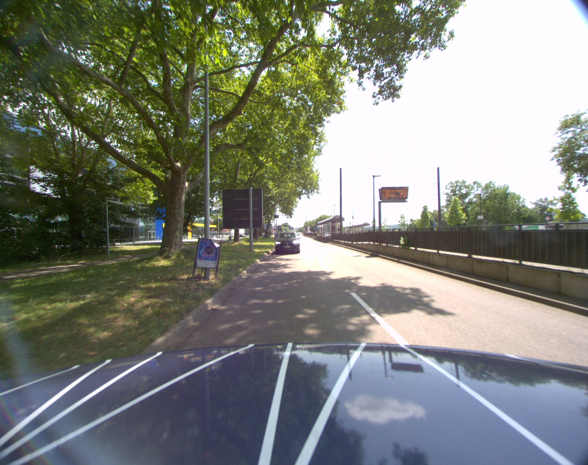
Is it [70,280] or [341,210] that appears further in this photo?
[341,210]

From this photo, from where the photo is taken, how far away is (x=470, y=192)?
59548 mm

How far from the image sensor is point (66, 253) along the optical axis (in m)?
16.7

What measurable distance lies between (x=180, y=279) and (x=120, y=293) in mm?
1763

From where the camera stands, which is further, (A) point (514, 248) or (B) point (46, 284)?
(B) point (46, 284)

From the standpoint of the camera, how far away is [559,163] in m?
22.7

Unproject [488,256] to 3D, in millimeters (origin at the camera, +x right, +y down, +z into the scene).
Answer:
(5286, 644, 5979)

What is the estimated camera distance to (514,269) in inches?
208

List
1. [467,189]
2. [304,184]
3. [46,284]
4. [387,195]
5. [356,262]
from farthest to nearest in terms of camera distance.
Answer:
[467,189], [304,184], [387,195], [356,262], [46,284]

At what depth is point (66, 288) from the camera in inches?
229

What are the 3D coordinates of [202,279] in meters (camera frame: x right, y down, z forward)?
(-2.74, 1.41, 6.46)

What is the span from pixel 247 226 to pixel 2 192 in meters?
15.0

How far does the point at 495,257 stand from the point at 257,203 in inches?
566

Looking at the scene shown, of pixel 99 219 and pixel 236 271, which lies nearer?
pixel 236 271

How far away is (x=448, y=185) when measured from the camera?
63.6m

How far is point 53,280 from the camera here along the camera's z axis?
25.5 ft

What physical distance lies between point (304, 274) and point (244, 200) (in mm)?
10454

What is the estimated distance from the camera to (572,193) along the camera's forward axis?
27523mm

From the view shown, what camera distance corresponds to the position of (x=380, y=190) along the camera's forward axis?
13801mm

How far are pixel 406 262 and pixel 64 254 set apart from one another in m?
23.8

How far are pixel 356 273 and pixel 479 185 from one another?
71748 millimetres

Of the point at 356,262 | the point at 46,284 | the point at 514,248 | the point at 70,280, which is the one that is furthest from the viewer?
the point at 356,262

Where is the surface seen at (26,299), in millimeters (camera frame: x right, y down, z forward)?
(-6177, 1543, 4901)
